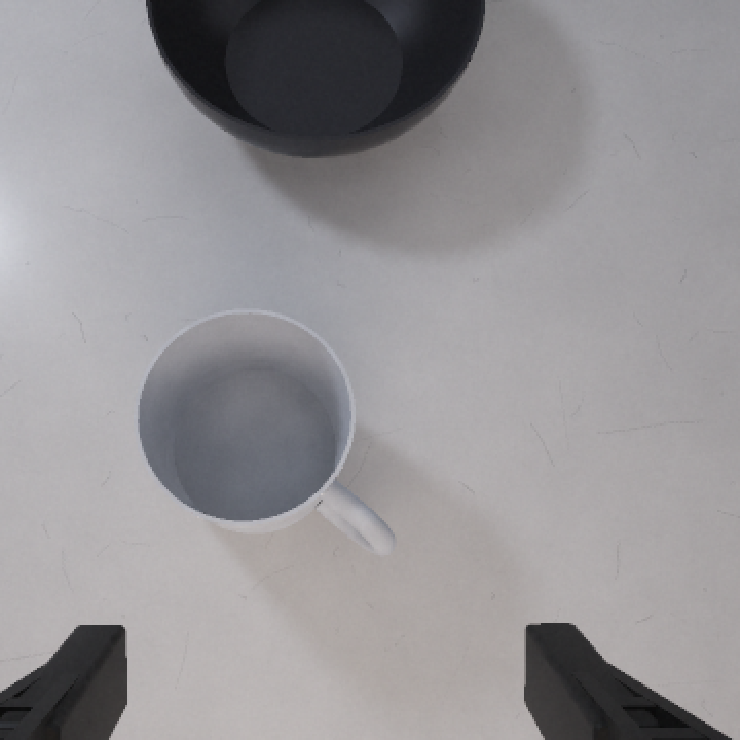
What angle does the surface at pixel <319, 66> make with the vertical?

90°

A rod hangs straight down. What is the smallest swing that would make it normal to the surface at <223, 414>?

0°

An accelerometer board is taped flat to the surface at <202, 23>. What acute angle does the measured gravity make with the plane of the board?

45°

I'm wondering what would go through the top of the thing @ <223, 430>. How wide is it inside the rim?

8.0 cm

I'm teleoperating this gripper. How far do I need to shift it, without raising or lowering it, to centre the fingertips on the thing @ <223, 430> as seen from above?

8.3 cm

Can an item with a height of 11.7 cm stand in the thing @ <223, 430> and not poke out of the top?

No

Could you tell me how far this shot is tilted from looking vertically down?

16°

